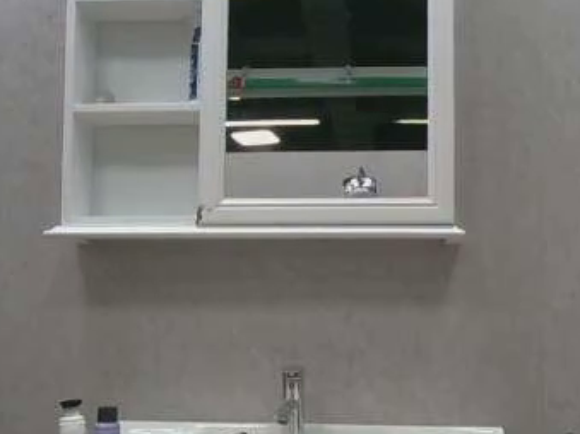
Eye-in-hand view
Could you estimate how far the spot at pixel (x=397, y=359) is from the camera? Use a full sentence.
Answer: The spot at pixel (x=397, y=359) sits 1.29 m from the camera.
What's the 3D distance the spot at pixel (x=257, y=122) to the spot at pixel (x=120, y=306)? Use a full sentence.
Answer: The spot at pixel (x=257, y=122) and the spot at pixel (x=120, y=306) are 0.47 m apart.
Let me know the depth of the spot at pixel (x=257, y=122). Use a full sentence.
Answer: The spot at pixel (x=257, y=122) lies at roughly 1.32 m from the camera.
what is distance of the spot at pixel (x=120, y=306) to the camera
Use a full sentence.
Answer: The camera depth at the spot at pixel (x=120, y=306) is 1.40 m.
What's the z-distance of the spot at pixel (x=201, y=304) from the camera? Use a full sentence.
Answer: The distance between the lens and the spot at pixel (x=201, y=304) is 1.37 m.
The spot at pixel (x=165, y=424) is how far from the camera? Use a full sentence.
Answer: From the viewpoint of this photo, the spot at pixel (x=165, y=424) is 1.34 m away.
